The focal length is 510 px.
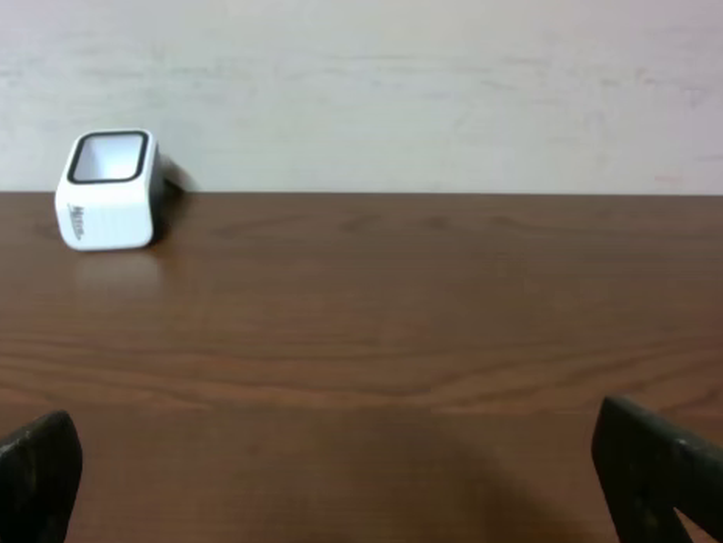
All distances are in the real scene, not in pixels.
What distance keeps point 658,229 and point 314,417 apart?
0.429 meters

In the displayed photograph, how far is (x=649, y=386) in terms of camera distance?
346 mm

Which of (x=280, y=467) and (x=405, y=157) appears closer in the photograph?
(x=280, y=467)

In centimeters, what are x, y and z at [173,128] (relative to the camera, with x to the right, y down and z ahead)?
(-21.5, -16.3, 56.0)

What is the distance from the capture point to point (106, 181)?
45.4cm

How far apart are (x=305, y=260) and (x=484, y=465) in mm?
251

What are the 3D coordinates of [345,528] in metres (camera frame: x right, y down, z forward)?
(-0.008, 0.128, 0.252)

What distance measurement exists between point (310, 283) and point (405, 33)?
11.05 inches

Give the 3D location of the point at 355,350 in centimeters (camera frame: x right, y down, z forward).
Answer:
(-0.5, 5.7, 36.6)

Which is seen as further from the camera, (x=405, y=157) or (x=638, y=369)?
(x=405, y=157)

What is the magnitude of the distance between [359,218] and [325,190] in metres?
0.079

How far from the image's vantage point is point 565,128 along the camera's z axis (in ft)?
1.877

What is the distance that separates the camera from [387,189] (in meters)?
0.604

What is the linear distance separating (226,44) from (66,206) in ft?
0.760

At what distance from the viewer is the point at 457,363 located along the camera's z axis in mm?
358

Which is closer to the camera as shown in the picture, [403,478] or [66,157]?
[403,478]

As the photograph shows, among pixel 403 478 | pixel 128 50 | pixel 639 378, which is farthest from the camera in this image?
pixel 128 50

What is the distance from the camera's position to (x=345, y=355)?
0.362 metres

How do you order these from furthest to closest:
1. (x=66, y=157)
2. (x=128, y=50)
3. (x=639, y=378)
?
(x=66, y=157), (x=128, y=50), (x=639, y=378)

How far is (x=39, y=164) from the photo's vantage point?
57.6 centimetres

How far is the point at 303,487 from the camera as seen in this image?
0.270 metres

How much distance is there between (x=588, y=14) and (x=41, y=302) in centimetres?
58.0

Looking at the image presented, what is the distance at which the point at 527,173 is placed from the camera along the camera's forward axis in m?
0.599
